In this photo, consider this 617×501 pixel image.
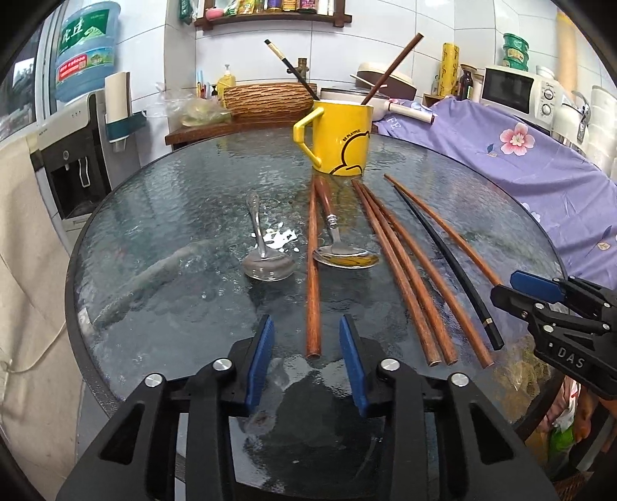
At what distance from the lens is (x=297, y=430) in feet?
0.297

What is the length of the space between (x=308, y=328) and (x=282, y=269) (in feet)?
0.139

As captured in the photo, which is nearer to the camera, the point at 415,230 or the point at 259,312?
the point at 259,312

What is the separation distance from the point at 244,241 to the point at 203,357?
0.355 ft

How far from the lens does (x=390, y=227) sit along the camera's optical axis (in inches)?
8.39

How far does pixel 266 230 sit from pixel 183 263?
79 millimetres

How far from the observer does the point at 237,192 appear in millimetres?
271

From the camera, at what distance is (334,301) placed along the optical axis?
0.499ft

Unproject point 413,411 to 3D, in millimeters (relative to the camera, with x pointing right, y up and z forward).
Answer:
(30, -44, 53)

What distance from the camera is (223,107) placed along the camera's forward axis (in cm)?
77.1

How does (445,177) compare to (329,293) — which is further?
(445,177)

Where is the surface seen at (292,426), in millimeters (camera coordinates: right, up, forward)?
(-8, -79, 92)

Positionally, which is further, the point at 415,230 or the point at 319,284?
the point at 415,230

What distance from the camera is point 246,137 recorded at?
51.3 cm

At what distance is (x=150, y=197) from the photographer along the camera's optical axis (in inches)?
10.58

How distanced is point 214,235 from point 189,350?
0.115 metres

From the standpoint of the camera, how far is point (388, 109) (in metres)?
0.750
